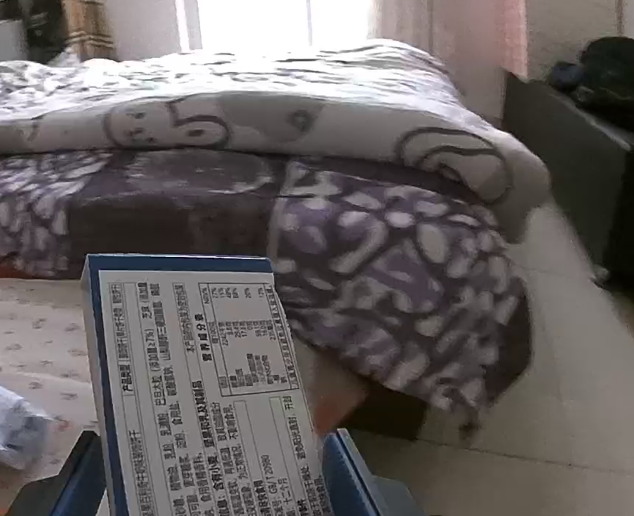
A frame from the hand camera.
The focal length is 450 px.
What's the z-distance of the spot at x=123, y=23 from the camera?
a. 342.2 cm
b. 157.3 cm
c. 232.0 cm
c

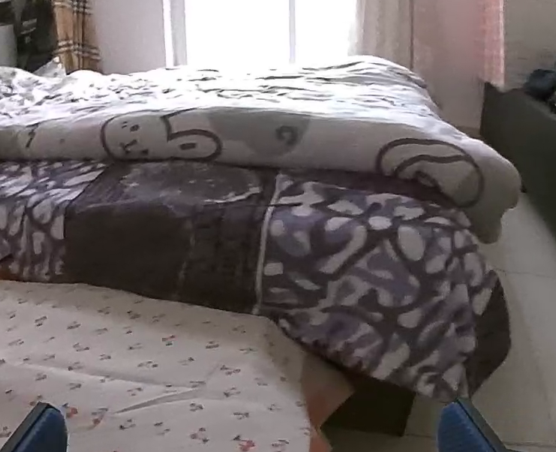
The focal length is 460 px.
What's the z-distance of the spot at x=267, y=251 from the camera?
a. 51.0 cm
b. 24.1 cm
a

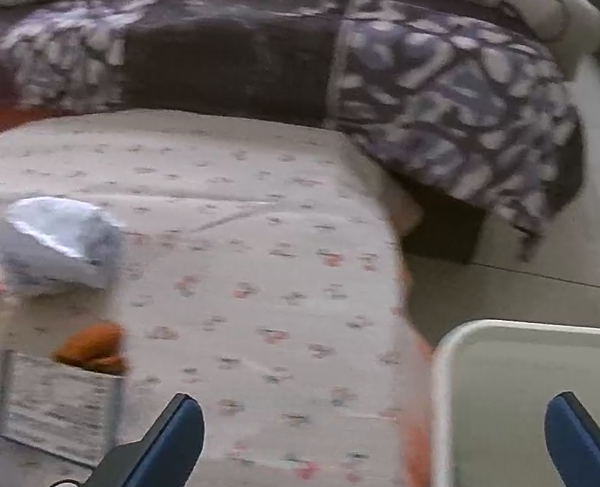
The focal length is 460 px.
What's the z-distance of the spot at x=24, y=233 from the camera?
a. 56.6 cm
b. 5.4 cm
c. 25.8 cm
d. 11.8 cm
c

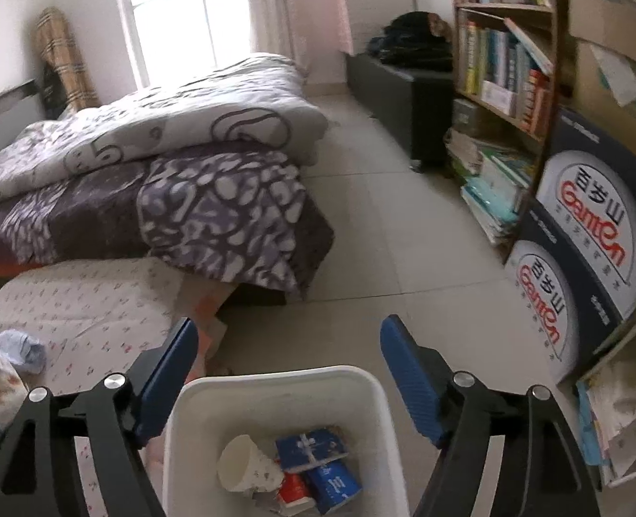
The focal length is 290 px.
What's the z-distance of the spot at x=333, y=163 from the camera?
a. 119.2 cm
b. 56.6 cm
a

